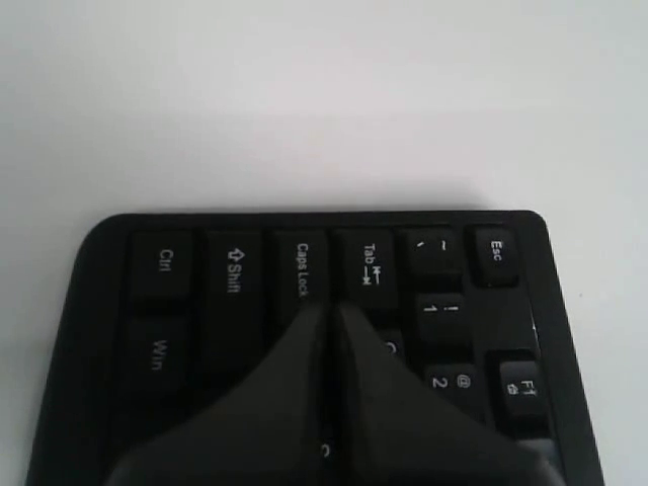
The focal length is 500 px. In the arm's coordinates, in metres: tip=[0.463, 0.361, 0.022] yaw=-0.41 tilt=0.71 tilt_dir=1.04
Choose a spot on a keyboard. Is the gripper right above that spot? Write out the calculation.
Keyboard: at (180, 301)
Where the gripper would land: (315, 370)
Error right in the image ≈ -0.039 m
Error up in the image ≈ 0.017 m
Image right, in the arm's axes = (cos(yaw), sin(yaw)) = (cos(-0.41), sin(-0.41)) = (0.917, -0.399)
Image up, in the arm's axes = (-sin(yaw), cos(yaw)) = (0.399, 0.917)
Move = error right * image right + error up * image up = -0.039 * (0.917, -0.399) + 0.017 * (0.399, 0.917) = (-0.029, 0.031) m
Goal = tip + move = (0.463, 0.361) + (-0.029, 0.031) = (0.434, 0.392) m
Distance to move = sqrt((-0.029)^2 + 0.031^2) = 0.042 m
Lined up (within 0.02 m)? 0.042 >= 0.02, so no
